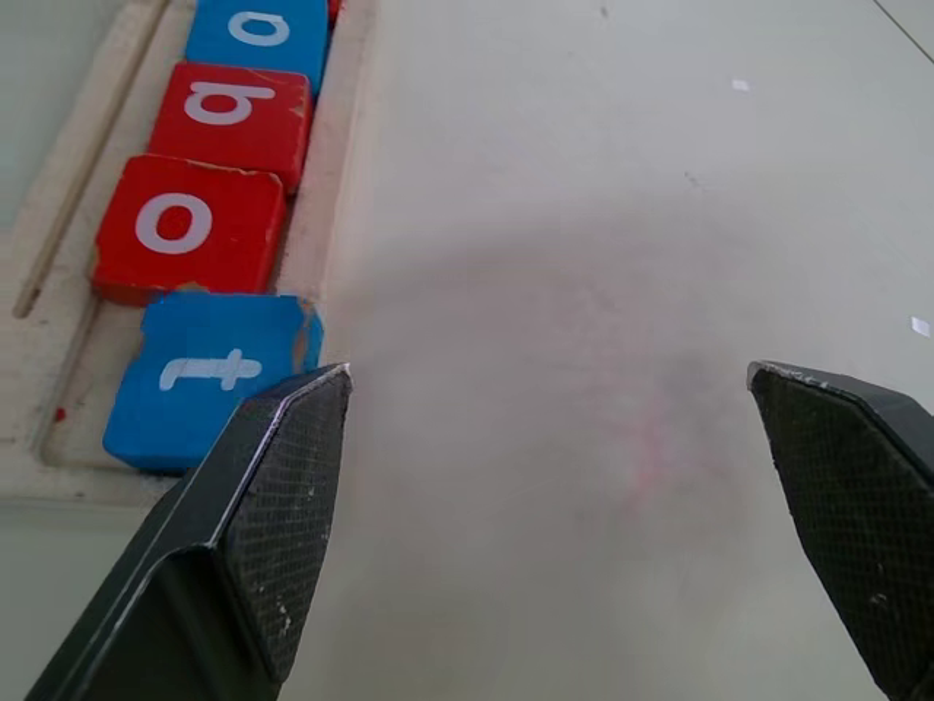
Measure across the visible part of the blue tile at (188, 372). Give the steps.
True span ≈ 3.8 cm
Opposite edges: (103, 444), (280, 296)
Span in the image = √((280 - 103)² + (444 - 296)²) = 231 px
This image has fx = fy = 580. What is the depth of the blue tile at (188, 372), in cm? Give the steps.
Distance from the camera = focal length × true span / span in the image = 580 × 3.8 / 231 = 9.5 cm
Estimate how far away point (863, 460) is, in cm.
7.1
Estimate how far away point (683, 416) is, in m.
0.126
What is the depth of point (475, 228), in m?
0.139
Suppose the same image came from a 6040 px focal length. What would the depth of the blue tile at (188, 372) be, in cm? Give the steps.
Distance from the camera = focal length × true span / span in the image = 6040 × 3.8 / 231 = 99.4 cm
